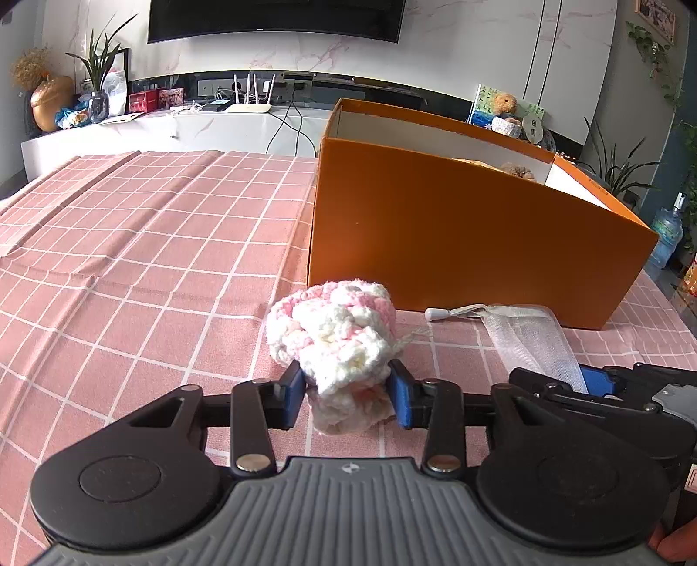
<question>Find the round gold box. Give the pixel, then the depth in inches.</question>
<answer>I can't spot any round gold box.</answer>
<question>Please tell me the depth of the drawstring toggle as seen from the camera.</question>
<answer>Looks like 9 inches.</answer>
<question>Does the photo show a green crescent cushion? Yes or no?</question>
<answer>no</answer>
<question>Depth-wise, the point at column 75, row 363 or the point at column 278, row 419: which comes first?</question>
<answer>The point at column 278, row 419 is in front.</answer>
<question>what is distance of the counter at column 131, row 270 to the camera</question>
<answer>Looks like 9 inches.</answer>
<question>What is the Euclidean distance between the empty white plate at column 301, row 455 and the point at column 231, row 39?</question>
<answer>I don't see the empty white plate anywhere in the frame.</answer>
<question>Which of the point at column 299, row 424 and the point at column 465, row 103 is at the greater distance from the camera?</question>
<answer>The point at column 465, row 103, it's more distant.</answer>
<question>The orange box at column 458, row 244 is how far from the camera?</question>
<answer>Its depth is about 8 inches.</answer>
